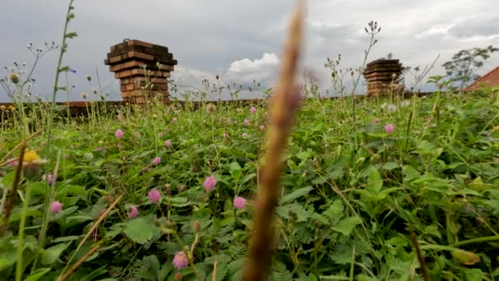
- the green leaf at (139, 230) camera distance: 17.6 inches
- depth of point (290, 59): 4.7 inches
- point (208, 239) depth: 18.9 inches
- dist point (336, 183) to the green leaf at (139, 230): 13.9 inches
- true distance point (208, 239) to point (472, 228): 14.8 inches
